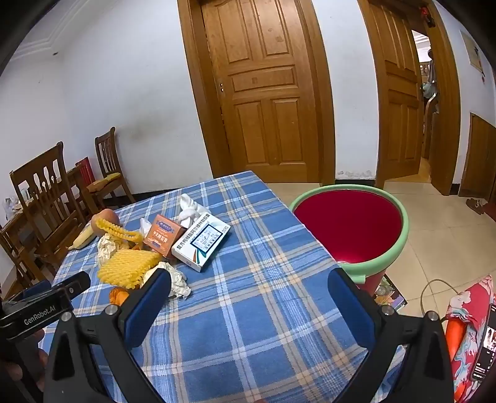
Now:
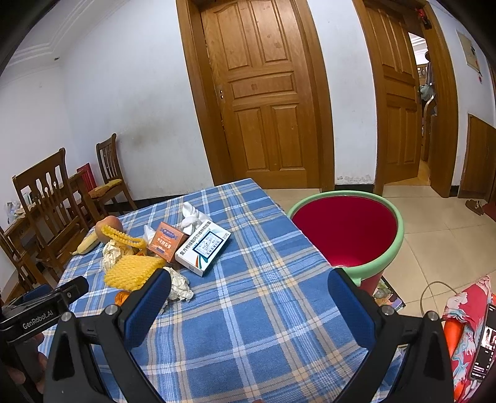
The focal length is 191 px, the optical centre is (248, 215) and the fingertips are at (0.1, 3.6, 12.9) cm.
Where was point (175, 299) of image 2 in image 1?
[171, 296]
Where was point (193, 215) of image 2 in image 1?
[191, 207]
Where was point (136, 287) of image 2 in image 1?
[131, 283]
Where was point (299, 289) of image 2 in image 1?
[303, 286]
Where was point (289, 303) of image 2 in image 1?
[292, 301]
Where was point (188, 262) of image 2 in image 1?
[185, 256]
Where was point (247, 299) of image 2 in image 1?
[248, 297]
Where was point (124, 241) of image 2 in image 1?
[119, 235]
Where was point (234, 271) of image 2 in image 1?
[234, 266]
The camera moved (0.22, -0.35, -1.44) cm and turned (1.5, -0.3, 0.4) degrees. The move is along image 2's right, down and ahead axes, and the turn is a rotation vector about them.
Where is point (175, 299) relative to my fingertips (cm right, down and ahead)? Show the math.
Match in image 1: (171, 296)
Lens distortion: too large to triangulate
Estimated depth ≈ 22.9 cm
Right of the camera ≈ -10.0 cm
Down from the camera ≈ 11.4 cm
From the fingertips = (right, down, depth) - fingertips = (-10.0, 11.4, 22.9) - (0.1, 3.6, 12.9) = (-10.1, 7.8, 10.0) cm
Would closing now pinch that exact spot? no
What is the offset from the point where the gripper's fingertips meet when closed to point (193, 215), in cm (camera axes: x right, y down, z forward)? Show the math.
Match in image 1: (191, 207)
Lens distortion: small
Without the rotation = (191, 207) rotated by (-1.5, 0.3, -0.4) degrees = (192, 212)
Parallax in y = 212 - 215 = -3 px, too small to triangulate
Estimated depth ≈ 33.7 cm
Right of the camera ≈ -10.0 cm
Down from the camera ≈ 0.0 cm
From the fingertips = (right, down, depth) - fingertips = (-10.0, 0.0, 33.7) - (0.1, 3.6, 12.9) = (-10.1, -3.6, 20.8) cm
Would closing now pinch that exact spot? no
